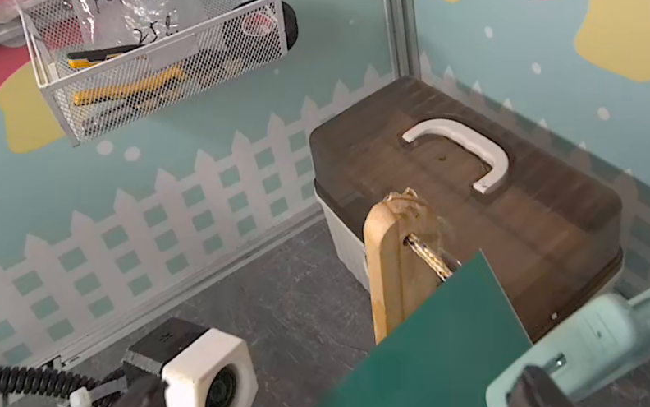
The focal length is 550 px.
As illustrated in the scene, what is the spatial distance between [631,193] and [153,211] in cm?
62.8

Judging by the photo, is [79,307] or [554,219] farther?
[79,307]

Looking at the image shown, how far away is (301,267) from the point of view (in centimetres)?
81.6

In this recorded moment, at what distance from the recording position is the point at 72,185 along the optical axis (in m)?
0.737

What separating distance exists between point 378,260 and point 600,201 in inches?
14.92

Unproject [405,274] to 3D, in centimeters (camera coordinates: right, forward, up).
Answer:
(3.2, 22.2, -2.4)

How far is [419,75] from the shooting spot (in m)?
0.896

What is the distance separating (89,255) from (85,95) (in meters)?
0.326

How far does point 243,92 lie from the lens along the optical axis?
2.596 feet

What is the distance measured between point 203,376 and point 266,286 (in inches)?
22.84

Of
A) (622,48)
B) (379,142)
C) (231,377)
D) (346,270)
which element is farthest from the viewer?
(346,270)

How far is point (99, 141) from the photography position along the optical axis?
2.383 ft

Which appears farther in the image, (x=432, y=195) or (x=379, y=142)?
(x=379, y=142)

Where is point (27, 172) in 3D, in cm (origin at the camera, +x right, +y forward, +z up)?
(-37.2, 69.9, 4.1)

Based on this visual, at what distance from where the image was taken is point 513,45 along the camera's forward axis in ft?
2.226

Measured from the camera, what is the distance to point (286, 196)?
36.83 inches

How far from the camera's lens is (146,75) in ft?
1.810

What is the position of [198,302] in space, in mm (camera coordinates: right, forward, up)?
(-178, 812, -122)

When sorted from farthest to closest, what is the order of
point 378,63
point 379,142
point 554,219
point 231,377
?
point 378,63
point 379,142
point 554,219
point 231,377

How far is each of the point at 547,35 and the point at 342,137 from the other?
265 millimetres

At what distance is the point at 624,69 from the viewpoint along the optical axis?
1.817ft

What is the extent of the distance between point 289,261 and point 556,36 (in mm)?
462
